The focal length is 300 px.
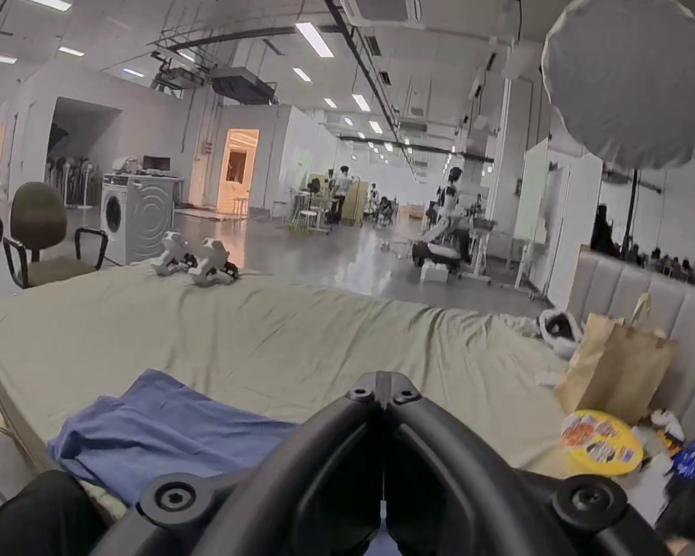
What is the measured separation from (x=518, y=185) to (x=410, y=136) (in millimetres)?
3193

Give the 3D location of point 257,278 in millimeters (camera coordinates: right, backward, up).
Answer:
(-401, -1303, -5)

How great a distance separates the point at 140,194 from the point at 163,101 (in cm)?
564.6

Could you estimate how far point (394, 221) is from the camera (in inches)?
275.98

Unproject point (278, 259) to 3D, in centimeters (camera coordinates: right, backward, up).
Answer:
(-90.1, -385.0, 23.4)

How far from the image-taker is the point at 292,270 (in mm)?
3400

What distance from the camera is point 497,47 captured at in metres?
4.598

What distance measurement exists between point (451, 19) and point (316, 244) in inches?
212.57

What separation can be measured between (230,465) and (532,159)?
4920 mm

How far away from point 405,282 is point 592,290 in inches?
104.20

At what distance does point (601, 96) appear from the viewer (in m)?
0.754

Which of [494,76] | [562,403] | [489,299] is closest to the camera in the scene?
[562,403]

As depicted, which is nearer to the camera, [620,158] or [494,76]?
[620,158]

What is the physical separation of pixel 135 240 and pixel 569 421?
3.117 m

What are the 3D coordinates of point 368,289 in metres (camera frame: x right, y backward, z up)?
(0.211, -3.104, -0.124)

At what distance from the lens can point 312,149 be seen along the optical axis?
742.8cm

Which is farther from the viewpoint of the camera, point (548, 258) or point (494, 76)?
point (494, 76)

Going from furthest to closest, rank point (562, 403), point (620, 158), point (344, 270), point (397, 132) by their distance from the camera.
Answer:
point (397, 132) → point (344, 270) → point (620, 158) → point (562, 403)

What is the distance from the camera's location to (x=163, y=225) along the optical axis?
2625mm

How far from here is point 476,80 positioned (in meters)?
5.724

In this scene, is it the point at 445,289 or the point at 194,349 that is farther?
the point at 445,289

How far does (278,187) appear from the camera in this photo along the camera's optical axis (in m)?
7.009

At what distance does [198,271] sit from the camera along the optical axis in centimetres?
108.8
